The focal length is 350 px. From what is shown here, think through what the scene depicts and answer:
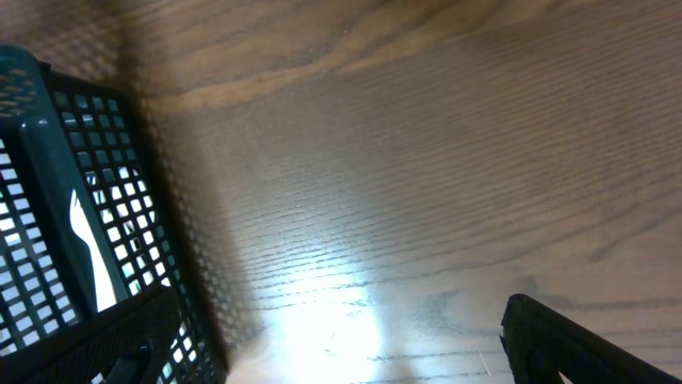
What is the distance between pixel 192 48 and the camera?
257 millimetres

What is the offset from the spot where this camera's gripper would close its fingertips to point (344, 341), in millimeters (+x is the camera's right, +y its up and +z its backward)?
(6, -92, -194)

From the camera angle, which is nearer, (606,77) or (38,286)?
(606,77)

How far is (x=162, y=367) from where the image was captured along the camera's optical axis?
91 millimetres

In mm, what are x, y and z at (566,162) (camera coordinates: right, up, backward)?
(162, 20, -243)

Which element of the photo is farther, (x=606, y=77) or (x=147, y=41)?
(x=147, y=41)

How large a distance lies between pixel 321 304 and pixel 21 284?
22.7 cm

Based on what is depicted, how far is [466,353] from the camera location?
279mm

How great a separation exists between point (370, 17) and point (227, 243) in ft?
0.670

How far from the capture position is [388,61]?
0.799 ft

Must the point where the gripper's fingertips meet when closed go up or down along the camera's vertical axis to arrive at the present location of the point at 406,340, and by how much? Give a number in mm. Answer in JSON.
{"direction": "down", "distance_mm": 88}

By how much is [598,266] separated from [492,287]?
77mm

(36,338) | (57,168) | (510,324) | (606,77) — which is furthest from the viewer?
(57,168)

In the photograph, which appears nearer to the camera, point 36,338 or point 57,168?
point 36,338

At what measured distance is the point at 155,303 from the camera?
0.088 metres

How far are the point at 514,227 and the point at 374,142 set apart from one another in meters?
0.122

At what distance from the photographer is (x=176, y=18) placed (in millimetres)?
254

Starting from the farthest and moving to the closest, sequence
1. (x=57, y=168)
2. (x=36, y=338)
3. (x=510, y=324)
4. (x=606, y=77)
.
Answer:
(x=57, y=168) > (x=36, y=338) > (x=606, y=77) > (x=510, y=324)

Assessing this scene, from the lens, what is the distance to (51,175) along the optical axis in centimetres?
28.3

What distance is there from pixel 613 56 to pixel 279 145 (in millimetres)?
237

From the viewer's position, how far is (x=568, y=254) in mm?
255

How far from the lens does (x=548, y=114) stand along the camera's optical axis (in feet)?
0.783

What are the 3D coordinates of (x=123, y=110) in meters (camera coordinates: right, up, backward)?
(-0.162, 0.060, -0.259)

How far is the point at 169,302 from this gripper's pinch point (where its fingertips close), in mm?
47

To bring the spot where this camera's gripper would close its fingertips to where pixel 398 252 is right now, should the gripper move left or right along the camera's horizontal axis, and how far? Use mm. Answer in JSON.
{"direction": "right", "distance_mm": 47}

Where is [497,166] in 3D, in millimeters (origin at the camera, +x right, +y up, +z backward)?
(115, 17, -249)

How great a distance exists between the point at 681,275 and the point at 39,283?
484mm
